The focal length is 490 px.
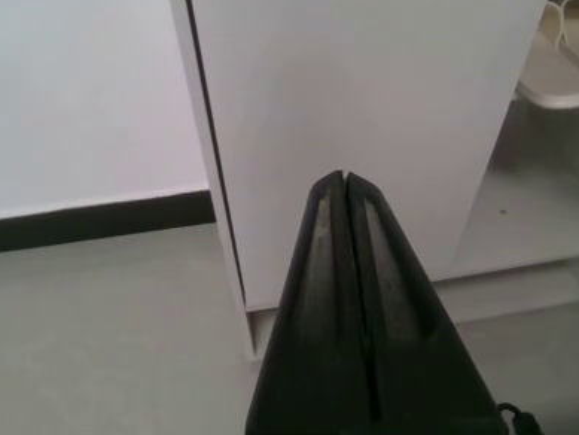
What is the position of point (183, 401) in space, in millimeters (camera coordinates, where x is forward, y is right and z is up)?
(580, -126, -218)

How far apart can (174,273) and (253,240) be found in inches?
11.70

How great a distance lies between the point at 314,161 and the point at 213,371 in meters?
0.35

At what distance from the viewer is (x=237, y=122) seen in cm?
32.3

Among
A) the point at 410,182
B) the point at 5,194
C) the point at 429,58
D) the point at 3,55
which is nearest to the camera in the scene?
the point at 429,58

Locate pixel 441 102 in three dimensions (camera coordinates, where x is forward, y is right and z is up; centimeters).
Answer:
(34.0, 10.8, 8.3)

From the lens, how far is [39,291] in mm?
664

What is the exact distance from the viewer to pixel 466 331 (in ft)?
2.04

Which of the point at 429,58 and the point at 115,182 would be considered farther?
the point at 115,182

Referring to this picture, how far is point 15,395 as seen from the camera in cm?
58.8

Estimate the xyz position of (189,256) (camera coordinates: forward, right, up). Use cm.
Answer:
(69.1, -14.2, -5.5)

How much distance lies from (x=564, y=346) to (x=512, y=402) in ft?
0.37

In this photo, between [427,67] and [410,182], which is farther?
[410,182]

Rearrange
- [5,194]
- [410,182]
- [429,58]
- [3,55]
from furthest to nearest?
1. [5,194]
2. [3,55]
3. [410,182]
4. [429,58]

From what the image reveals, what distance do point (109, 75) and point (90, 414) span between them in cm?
39.4

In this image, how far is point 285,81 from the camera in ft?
1.00

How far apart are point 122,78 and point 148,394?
0.37 meters

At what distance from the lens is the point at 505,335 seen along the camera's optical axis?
0.62m

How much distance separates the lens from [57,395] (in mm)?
587

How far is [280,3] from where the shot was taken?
0.883ft

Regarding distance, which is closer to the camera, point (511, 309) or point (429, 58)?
point (429, 58)

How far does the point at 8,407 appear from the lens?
1.904 feet

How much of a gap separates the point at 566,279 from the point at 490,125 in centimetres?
39.7
